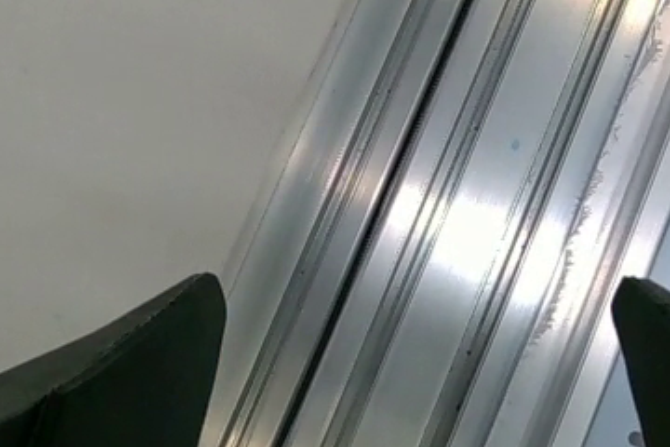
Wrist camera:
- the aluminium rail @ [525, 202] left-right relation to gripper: right
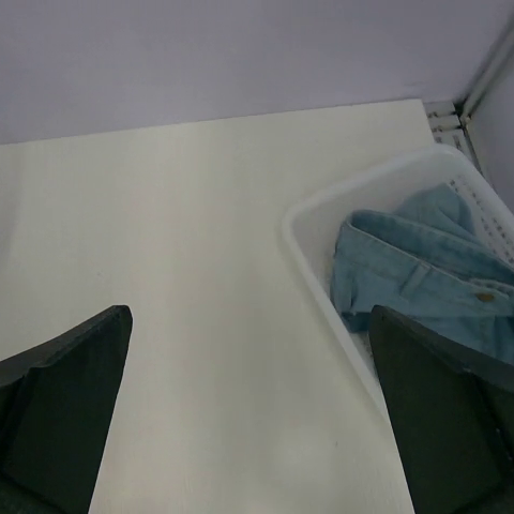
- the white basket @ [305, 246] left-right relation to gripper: right
